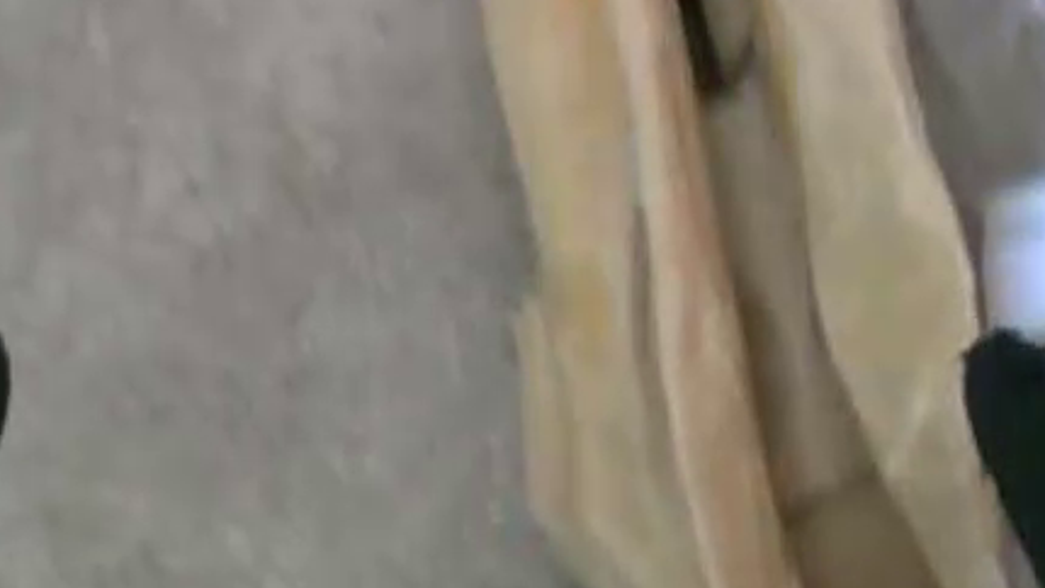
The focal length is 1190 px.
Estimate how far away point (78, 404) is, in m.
0.26
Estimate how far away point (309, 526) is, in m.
0.24
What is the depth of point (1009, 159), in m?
0.21
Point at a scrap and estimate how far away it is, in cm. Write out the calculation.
Position in the image: (747, 304)
Opposite edges: (531, 229), (940, 172)
Size in pixels = sqrt((940 - 531)^2 + (229 - 172)^2) = 413 px
Real size: about 7.1 cm
Distance = focal length * real size / size in pixels = 1190 * 7.1 / 413 = 20.5 cm
